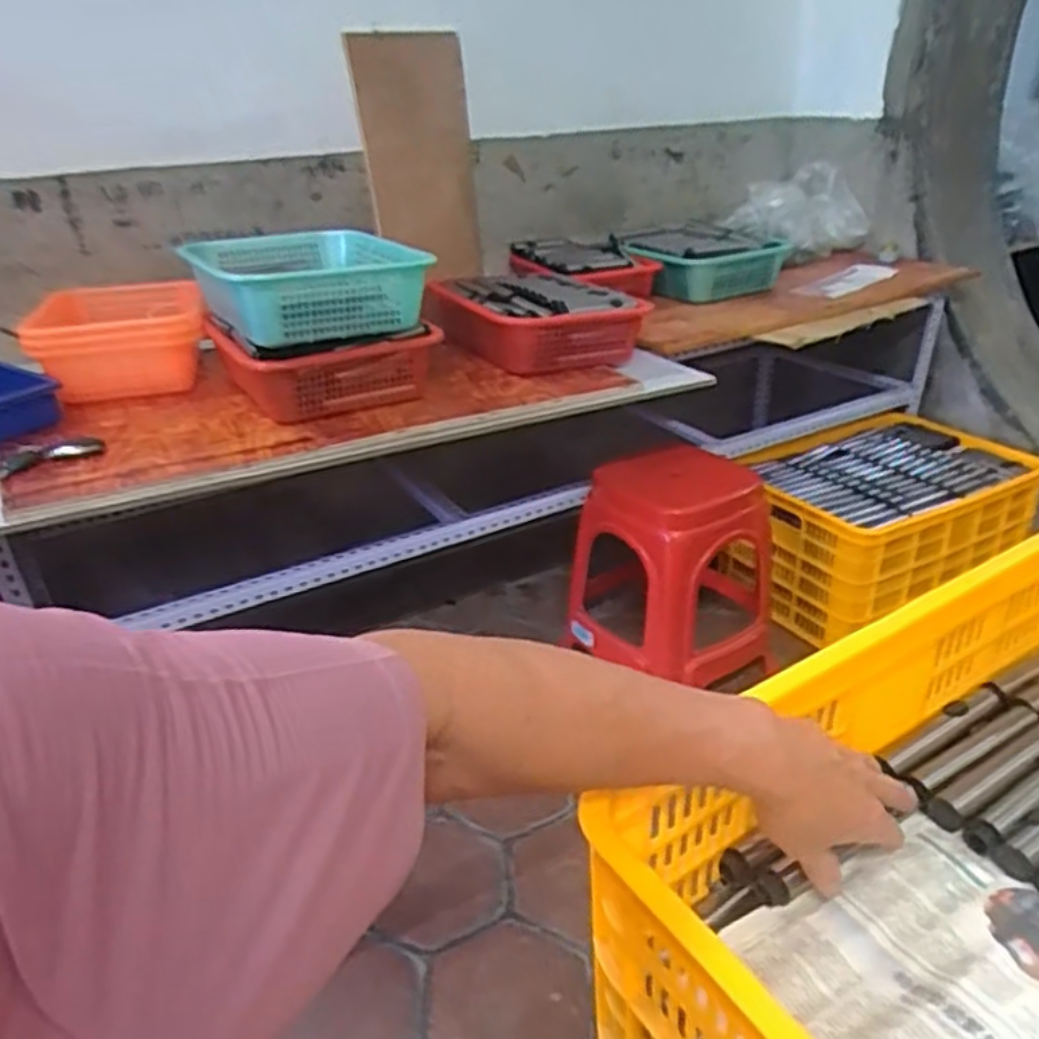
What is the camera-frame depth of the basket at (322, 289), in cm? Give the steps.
Opposite edges: (198, 284), (436, 262)
True size across the line of sight ~ 35.4 cm
Size in the image = sqrt((436 - 198)**2 + (284 - 262)**2) = 239 px
Focal length ~ 850 px
Distance = focal length * true size / size in the image = 850 * 35.4 / 239 = 125.9 cm
